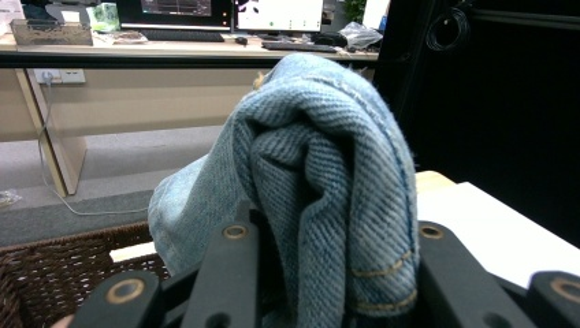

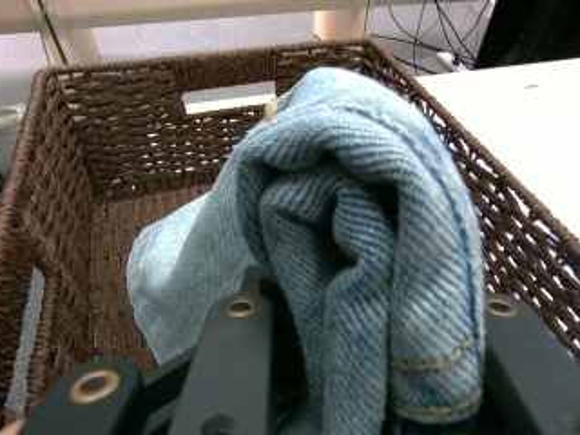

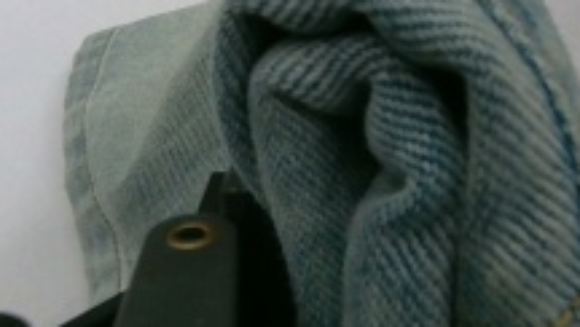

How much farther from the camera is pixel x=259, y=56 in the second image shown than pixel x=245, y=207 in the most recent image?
23.3 centimetres

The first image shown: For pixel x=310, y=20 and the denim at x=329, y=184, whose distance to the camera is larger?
Pixel x=310, y=20

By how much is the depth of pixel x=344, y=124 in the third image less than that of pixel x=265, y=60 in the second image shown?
25.4 centimetres

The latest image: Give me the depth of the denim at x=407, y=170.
~6.1 centimetres

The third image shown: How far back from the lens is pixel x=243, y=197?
~8.6 centimetres

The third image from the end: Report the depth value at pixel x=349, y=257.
~6.4 centimetres

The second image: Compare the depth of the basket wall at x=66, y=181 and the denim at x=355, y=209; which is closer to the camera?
The denim

